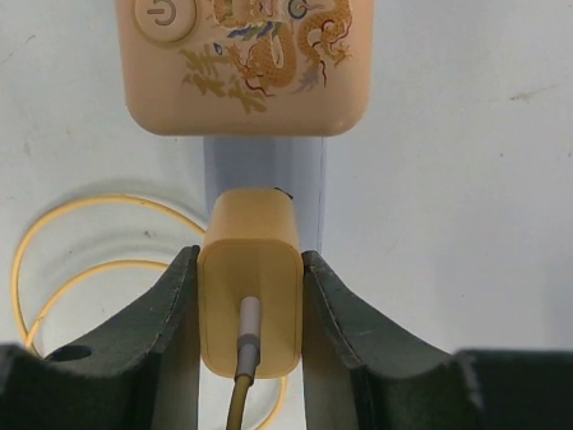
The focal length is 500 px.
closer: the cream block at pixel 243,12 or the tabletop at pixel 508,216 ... cream block
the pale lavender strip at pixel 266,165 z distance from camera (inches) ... 7.0
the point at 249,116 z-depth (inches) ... 4.5
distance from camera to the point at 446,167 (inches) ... 8.0
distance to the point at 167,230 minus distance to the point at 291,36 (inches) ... 4.6
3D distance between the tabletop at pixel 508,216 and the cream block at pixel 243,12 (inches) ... 5.9
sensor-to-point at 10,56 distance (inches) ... 7.7
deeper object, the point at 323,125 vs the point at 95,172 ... point at 95,172
